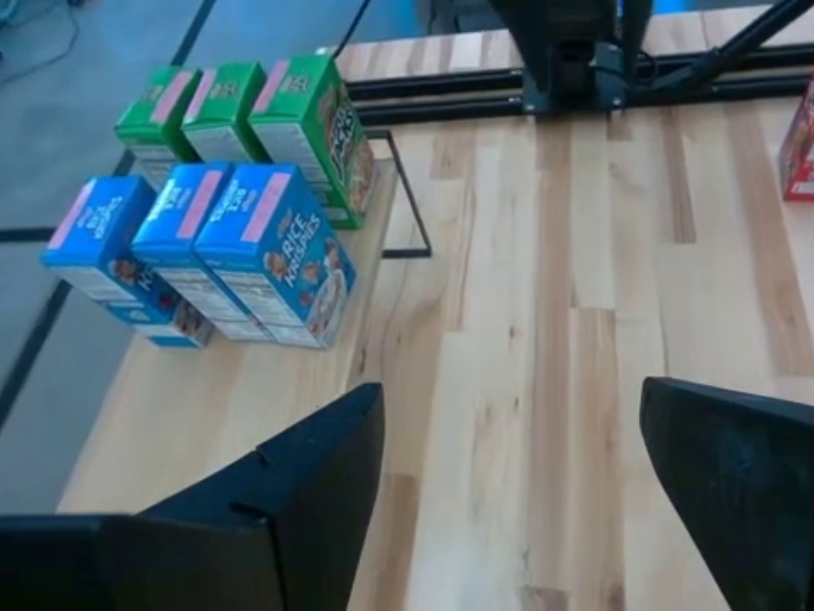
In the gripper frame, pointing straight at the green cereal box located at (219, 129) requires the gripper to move up.
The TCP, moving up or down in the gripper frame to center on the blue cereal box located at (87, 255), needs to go 27 mm down.
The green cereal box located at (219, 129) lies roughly 359 mm from the fingertips.
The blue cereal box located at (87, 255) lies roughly 334 mm from the fingertips.
